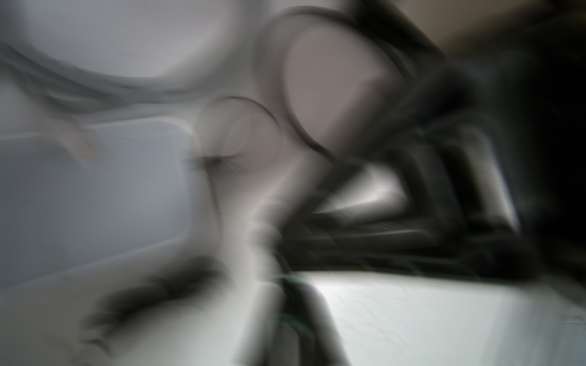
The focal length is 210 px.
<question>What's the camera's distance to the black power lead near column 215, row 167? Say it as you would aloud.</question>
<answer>Five inches</answer>
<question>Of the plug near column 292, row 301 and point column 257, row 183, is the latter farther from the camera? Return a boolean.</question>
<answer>True</answer>
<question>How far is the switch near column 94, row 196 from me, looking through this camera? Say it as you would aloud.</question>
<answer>Four inches</answer>
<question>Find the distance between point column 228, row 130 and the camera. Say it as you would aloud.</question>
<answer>Six inches</answer>
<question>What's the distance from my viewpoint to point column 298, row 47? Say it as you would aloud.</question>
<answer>Seven inches</answer>
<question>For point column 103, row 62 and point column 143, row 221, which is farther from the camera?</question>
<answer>Point column 103, row 62</answer>
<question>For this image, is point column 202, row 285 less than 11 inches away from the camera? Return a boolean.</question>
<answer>True</answer>
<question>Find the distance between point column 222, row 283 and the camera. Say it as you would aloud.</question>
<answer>Five inches</answer>
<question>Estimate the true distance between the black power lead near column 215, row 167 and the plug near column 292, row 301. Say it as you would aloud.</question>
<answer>Three inches</answer>
